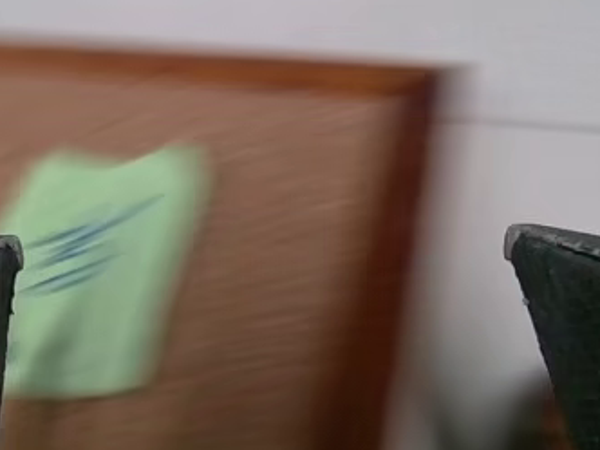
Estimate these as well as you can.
The camera is separated from point (432,149) by 20.4cm.
The camera is separated from point (546,344) by 10.1cm.
The camera is separated from point (172,174) by 19.7cm.
